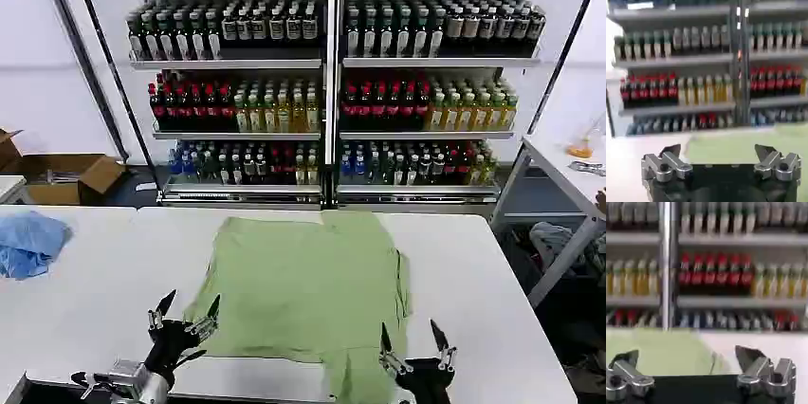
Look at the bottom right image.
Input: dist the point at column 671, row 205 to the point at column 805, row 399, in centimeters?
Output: approximately 94.3 cm
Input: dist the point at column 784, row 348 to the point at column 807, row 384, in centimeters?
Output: approximately 10.4 cm
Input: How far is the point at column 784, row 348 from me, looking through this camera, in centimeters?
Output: approximately 49.2 cm
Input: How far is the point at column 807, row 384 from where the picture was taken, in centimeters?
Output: approximately 39.4 cm
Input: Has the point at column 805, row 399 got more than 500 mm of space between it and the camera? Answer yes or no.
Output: no
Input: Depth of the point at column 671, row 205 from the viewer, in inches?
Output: approximately 41.6 in
